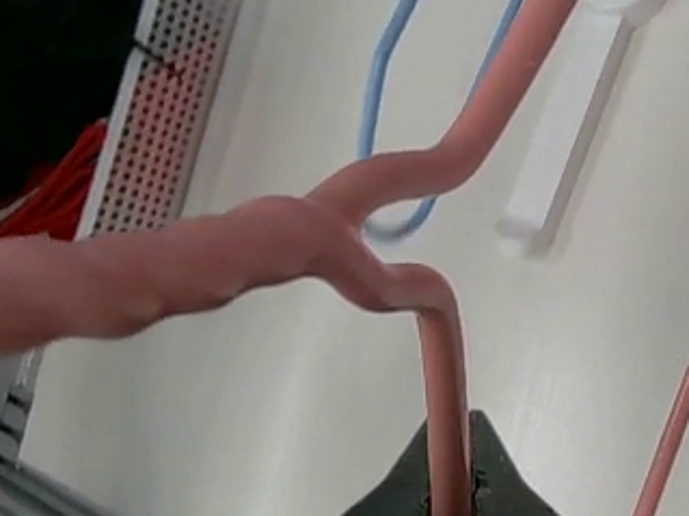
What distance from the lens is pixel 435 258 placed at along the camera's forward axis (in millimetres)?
577

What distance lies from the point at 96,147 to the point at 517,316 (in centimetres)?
33.8

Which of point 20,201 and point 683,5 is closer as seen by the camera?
point 683,5

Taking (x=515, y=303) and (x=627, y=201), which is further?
(x=515, y=303)

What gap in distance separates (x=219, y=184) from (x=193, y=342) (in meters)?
0.13

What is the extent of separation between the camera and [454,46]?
60.1 cm

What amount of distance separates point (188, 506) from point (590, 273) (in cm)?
37.4

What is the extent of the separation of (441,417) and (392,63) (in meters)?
0.55

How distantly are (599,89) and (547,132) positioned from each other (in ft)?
0.13

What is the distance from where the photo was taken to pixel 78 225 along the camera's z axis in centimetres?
65.4

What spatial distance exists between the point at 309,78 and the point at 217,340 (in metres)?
0.22

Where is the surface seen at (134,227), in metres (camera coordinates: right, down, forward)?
(-0.161, -0.023, 0.696)

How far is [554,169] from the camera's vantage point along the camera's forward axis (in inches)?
20.13

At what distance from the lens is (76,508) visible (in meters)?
0.77

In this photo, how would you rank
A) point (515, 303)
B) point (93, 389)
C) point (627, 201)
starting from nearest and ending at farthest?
point (627, 201), point (515, 303), point (93, 389)

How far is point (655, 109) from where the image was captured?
0.50m

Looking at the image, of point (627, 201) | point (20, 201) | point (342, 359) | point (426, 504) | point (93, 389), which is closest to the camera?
point (426, 504)

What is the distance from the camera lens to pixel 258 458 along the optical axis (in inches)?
25.37

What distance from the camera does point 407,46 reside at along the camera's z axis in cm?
62.9

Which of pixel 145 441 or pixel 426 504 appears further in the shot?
pixel 145 441

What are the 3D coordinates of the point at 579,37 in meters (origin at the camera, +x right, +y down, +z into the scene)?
(0.146, -0.137, 0.515)

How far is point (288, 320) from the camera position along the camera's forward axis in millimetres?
651

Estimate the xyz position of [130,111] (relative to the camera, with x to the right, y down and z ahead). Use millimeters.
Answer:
(-154, -107, 657)
